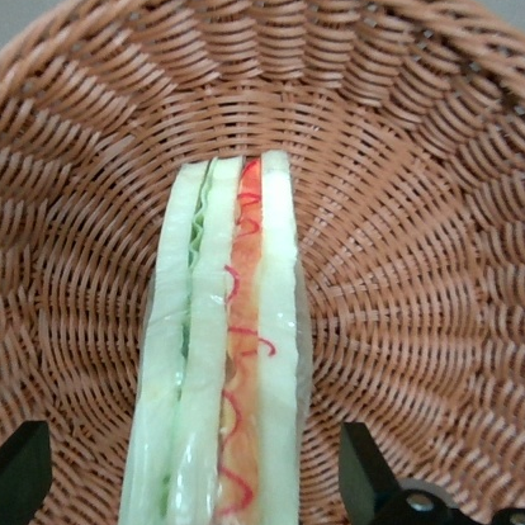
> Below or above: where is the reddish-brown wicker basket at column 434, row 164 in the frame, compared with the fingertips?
The reddish-brown wicker basket at column 434, row 164 appears above the fingertips in the frame.
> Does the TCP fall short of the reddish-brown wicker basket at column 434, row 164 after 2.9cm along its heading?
Yep
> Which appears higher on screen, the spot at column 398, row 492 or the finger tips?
In the photo, the finger tips appear higher than the spot at column 398, row 492.
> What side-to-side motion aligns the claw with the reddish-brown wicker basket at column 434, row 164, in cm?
Estimate: 10.1cm right.
